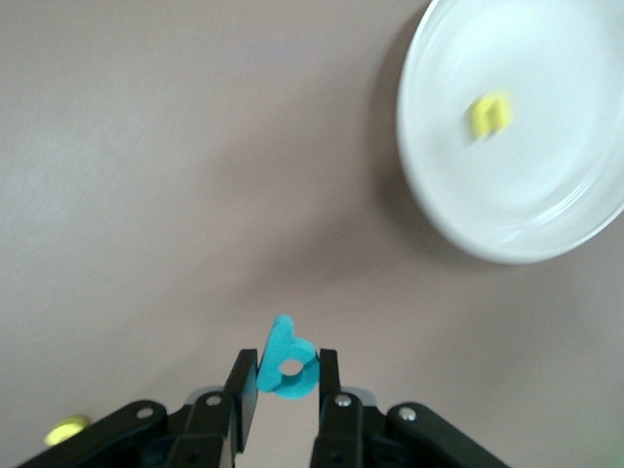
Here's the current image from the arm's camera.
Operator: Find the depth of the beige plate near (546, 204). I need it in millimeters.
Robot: 271 mm
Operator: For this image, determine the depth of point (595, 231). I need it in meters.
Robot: 0.264 m
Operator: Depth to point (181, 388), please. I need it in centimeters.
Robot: 25.9 cm
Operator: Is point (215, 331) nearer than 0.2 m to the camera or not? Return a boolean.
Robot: false
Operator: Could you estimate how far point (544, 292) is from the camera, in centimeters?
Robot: 29.9 cm
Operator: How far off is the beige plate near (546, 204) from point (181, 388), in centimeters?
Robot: 29.0 cm
